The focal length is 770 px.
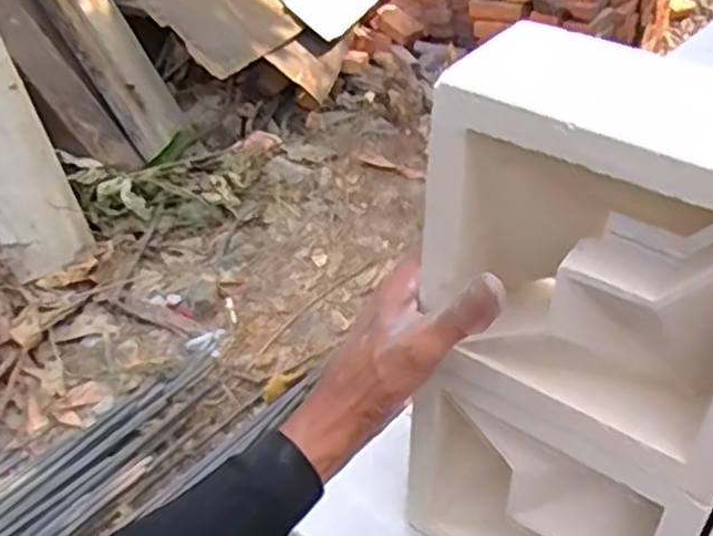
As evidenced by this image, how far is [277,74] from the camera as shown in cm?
169.2

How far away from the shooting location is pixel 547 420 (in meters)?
0.469

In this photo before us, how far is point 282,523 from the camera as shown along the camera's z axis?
16.99 inches

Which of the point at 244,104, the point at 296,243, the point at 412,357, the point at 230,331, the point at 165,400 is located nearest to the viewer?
the point at 412,357

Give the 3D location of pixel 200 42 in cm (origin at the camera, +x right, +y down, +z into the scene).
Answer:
(-30.3, -44.1, 151.6)

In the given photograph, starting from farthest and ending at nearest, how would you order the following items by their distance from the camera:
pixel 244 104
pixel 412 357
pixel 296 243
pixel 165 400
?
pixel 244 104, pixel 296 243, pixel 165 400, pixel 412 357

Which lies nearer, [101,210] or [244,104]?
[101,210]

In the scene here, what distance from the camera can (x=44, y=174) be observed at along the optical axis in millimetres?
1357

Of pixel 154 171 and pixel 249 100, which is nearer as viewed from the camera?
pixel 154 171

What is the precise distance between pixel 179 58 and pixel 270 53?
23.7 cm

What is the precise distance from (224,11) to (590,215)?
4.204 feet

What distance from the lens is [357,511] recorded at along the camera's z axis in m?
0.628

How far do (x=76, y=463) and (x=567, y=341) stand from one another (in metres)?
0.838

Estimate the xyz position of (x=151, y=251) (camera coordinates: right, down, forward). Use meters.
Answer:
(-0.373, -0.030, 1.432)

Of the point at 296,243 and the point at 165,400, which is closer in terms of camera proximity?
the point at 165,400

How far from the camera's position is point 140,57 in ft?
5.083

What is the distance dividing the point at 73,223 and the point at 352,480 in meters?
0.922

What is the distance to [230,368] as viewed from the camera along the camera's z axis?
48.56 inches

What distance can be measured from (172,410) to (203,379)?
0.077 meters

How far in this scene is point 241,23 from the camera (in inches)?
62.16

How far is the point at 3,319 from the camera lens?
4.010 feet

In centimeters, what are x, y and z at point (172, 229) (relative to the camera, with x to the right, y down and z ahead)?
(-34.7, -7.3, 148.1)

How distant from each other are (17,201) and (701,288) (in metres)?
1.222
